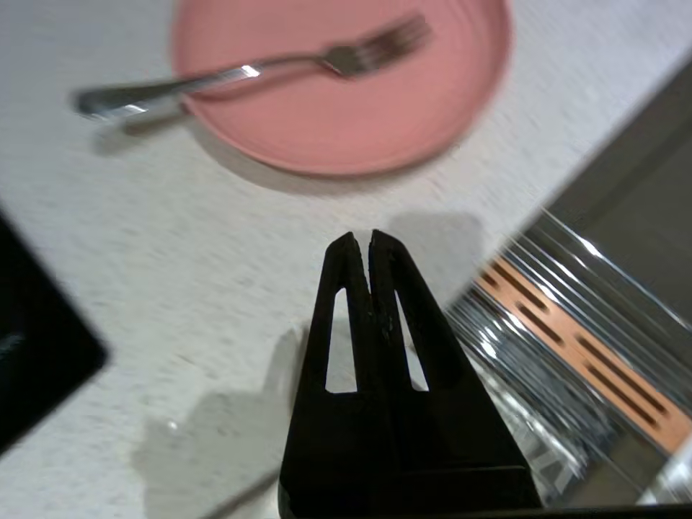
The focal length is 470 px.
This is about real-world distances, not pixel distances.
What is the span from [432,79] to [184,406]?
0.227 metres

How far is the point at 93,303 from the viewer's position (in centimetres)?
23.6

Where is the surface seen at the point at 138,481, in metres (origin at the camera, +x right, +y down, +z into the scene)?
(-0.095, 0.101, 0.207)

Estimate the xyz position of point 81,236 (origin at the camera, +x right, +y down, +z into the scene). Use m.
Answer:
(-0.145, -0.013, 0.250)

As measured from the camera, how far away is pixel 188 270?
0.242 metres

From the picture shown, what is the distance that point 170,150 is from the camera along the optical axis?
26.8cm

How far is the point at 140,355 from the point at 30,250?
0.293 feet

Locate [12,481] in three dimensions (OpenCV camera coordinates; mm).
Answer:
(-154, 102, 207)

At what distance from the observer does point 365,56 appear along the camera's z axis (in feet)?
0.912

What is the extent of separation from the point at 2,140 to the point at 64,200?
62 millimetres

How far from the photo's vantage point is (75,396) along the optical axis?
22.0 centimetres

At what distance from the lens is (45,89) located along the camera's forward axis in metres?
0.285

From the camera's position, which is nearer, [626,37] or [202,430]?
[202,430]

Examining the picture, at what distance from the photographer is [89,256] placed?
0.245 metres

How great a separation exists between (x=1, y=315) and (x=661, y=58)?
1.315 ft

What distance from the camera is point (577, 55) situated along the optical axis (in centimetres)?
28.9

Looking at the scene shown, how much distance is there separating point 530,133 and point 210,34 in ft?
0.655

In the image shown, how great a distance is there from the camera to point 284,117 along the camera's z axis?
0.870 feet

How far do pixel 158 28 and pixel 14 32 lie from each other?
0.096 meters

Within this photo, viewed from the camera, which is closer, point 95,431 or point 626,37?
point 95,431
